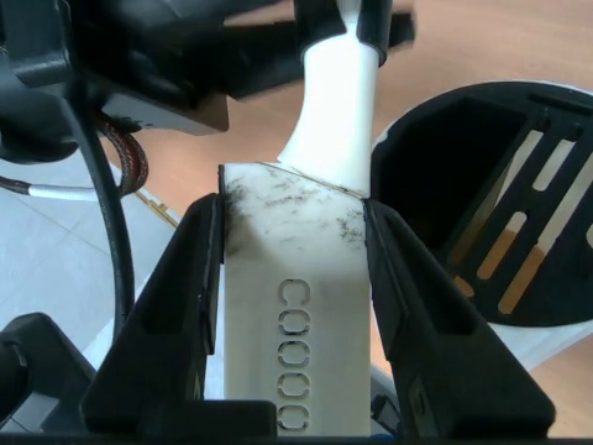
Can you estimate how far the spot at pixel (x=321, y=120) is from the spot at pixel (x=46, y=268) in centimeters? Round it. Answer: 125 cm.
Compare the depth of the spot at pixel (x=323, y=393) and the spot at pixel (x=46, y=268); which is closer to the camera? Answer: The spot at pixel (x=323, y=393).
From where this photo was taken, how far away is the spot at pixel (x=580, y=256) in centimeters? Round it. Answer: 20 cm.
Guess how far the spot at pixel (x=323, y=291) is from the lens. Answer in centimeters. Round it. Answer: 13 cm.
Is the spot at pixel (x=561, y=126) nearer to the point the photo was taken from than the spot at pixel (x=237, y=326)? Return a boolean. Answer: False
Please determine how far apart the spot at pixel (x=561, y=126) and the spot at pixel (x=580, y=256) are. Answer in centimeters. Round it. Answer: 8 cm.
